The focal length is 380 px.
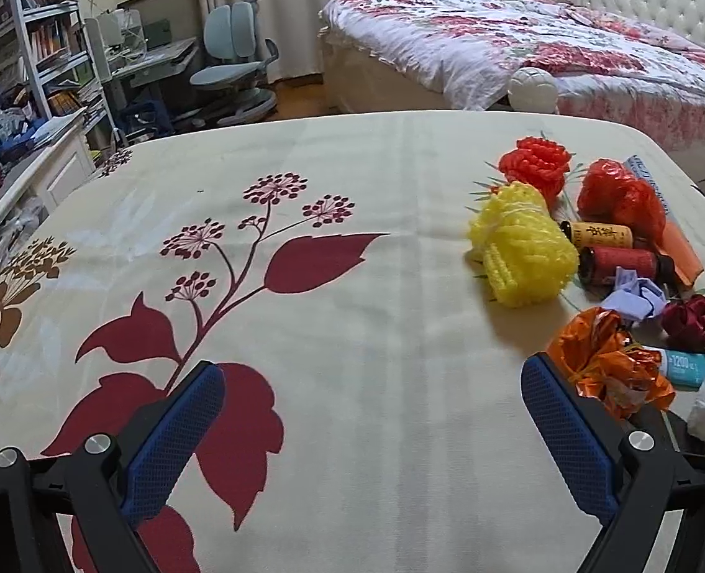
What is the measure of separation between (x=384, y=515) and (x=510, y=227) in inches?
6.04

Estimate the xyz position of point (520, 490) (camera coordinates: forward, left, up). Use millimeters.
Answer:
(135, -70, -89)

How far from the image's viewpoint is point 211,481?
6.01 inches

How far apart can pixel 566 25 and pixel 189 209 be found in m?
1.584

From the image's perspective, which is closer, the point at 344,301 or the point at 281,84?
the point at 344,301

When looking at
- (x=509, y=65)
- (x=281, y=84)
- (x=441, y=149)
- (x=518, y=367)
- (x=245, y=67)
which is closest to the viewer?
(x=518, y=367)

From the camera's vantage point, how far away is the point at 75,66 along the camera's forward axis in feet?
3.970

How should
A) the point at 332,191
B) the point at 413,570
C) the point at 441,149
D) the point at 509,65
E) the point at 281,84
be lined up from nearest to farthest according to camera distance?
1. the point at 413,570
2. the point at 332,191
3. the point at 441,149
4. the point at 509,65
5. the point at 281,84

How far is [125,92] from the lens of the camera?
1643 millimetres

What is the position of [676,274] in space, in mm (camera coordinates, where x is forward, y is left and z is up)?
(189, -218, 3)

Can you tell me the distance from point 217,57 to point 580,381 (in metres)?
2.678

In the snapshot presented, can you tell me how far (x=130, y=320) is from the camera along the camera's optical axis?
8.97 inches

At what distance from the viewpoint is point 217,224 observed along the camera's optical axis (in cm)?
29.7

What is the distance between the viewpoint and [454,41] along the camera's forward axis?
2.377ft

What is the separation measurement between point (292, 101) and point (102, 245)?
2.393 meters

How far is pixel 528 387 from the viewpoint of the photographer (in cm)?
10.8

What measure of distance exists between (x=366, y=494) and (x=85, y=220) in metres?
0.386

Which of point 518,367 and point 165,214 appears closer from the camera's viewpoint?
point 518,367

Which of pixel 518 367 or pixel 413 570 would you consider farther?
pixel 518 367

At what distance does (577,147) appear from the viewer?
33.5 cm

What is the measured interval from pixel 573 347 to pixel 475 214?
14.4cm

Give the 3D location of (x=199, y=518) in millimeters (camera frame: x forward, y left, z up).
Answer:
(139, 70, -106)

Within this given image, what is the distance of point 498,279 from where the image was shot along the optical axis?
190mm
